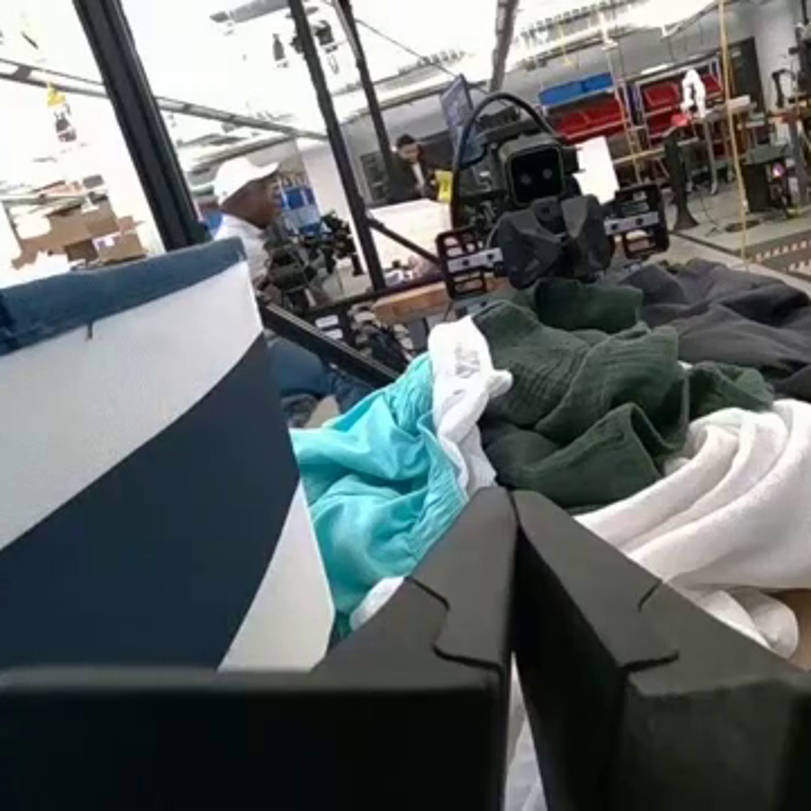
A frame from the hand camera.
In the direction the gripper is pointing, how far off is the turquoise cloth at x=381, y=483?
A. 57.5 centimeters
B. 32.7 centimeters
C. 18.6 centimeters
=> B
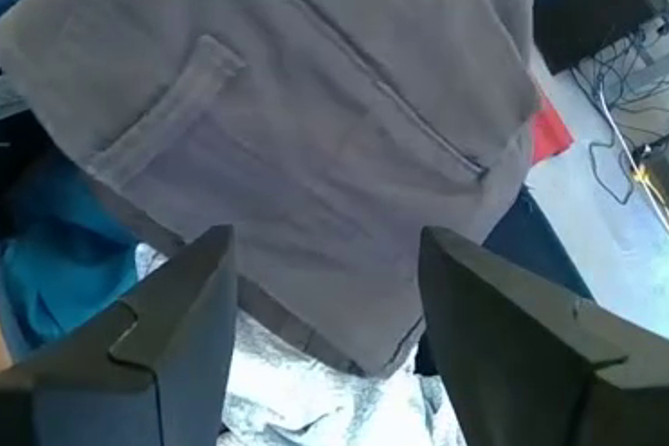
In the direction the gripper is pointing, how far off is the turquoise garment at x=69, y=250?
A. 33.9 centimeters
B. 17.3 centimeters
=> B
